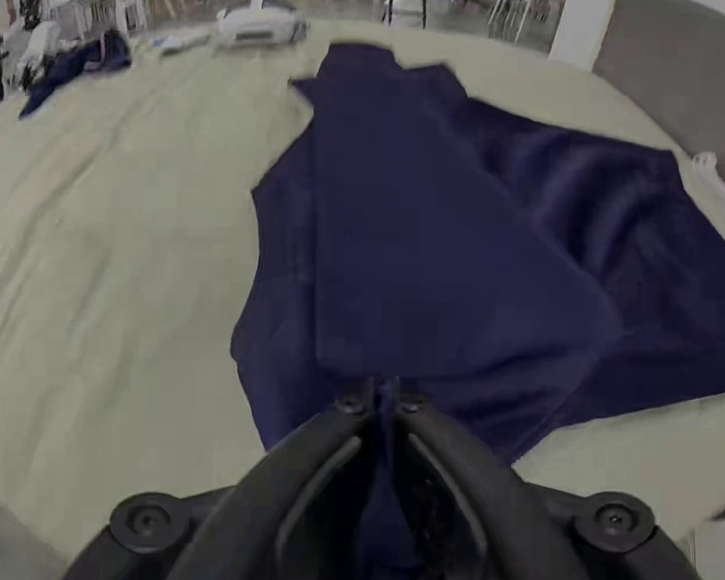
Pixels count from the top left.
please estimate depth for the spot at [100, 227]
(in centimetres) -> approx. 23.7 cm
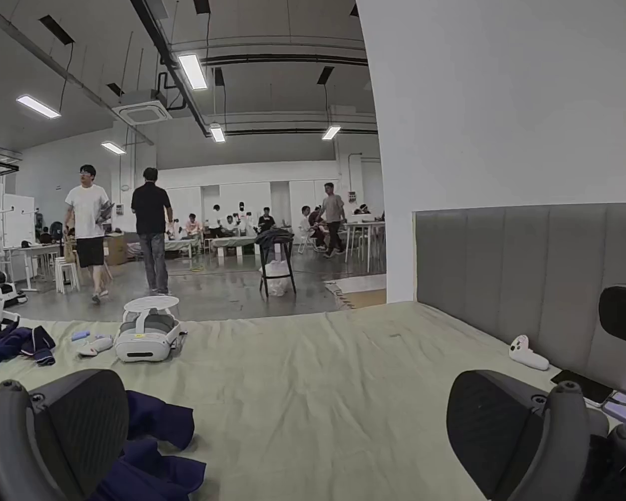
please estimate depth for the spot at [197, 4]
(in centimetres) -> approx. 385.9 cm
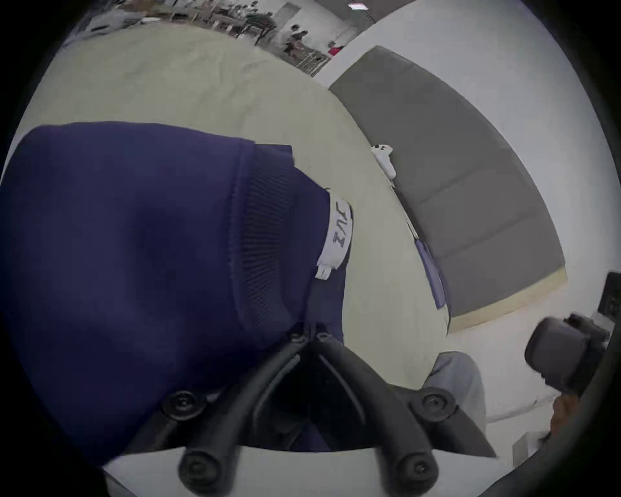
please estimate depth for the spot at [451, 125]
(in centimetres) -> approx. 34.0 cm
